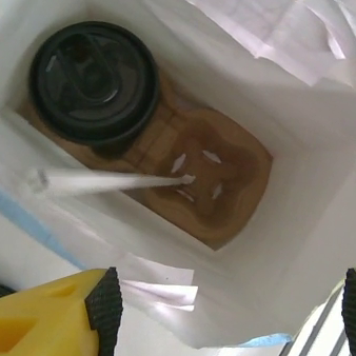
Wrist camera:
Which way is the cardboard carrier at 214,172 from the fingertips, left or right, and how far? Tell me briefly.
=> 1.3 cm to the left or so.
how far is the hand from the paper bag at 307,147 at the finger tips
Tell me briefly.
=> My estimate: 22.0 cm.
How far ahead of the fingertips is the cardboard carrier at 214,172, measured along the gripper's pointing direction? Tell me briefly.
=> Approx. 28.6 cm.
